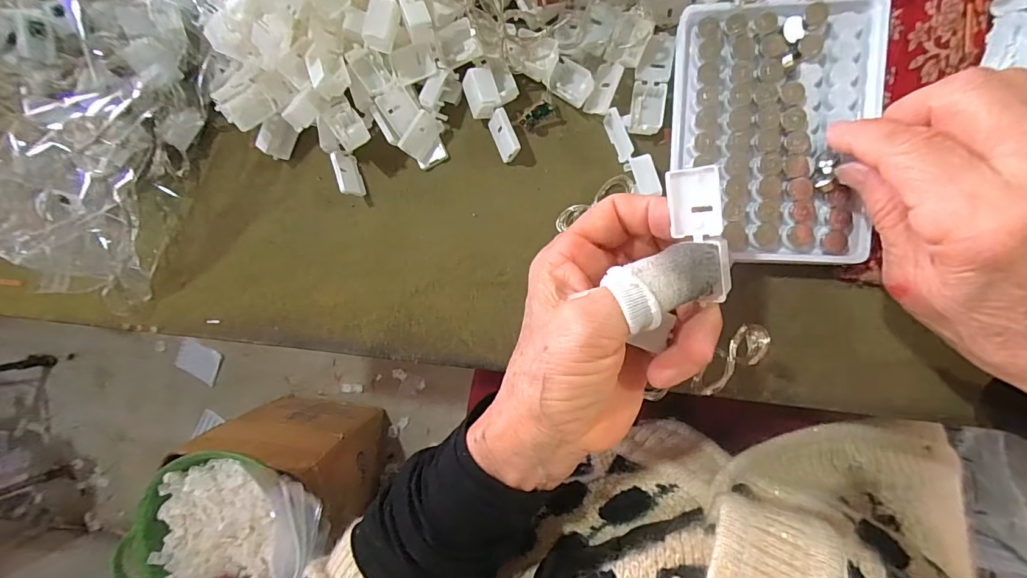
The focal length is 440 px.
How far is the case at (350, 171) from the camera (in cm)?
28.8
